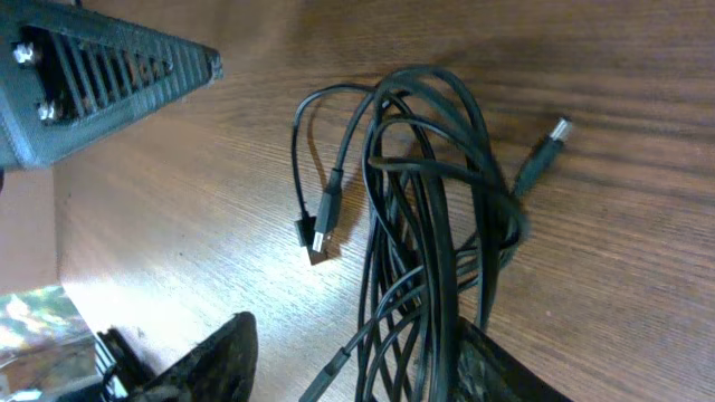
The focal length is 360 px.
From the lens, the point at (x=667, y=318) is about 11.9 centimetres away.
The straight-line distance between the point at (x=667, y=318) and the point at (x=618, y=53) is 9.1 centimetres.
The segment joining the point at (x=687, y=223) and the point at (x=590, y=324) has a length of 4.7 centimetres.
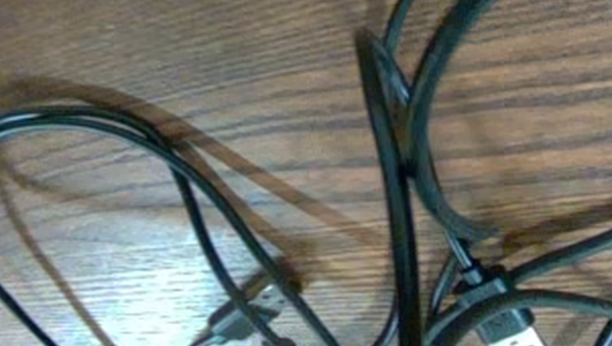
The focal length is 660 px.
From the lens, the point at (x=41, y=76) is about 21.3 centimetres away.
The straight-line distance between the point at (x=600, y=100) and the point at (x=247, y=86) is 9.3 centimetres.
The segment joining the point at (x=141, y=123) and the point at (x=330, y=33) has a length of 6.9 centimetres.
